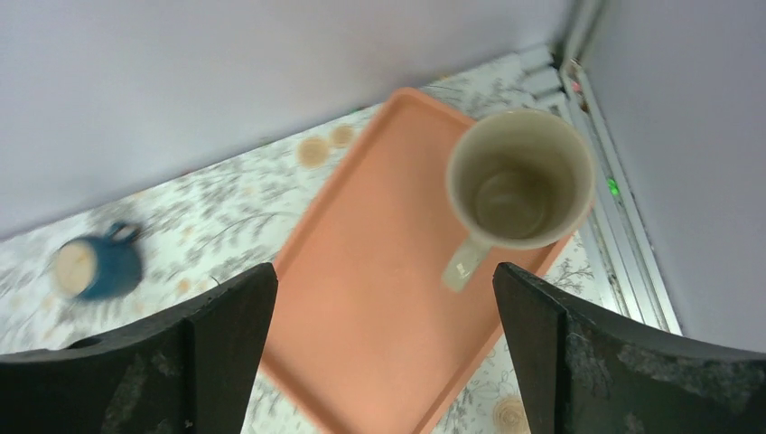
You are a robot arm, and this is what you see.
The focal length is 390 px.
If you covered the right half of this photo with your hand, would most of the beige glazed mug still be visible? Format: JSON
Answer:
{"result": "no"}
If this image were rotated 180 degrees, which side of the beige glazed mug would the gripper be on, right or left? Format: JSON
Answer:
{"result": "right"}
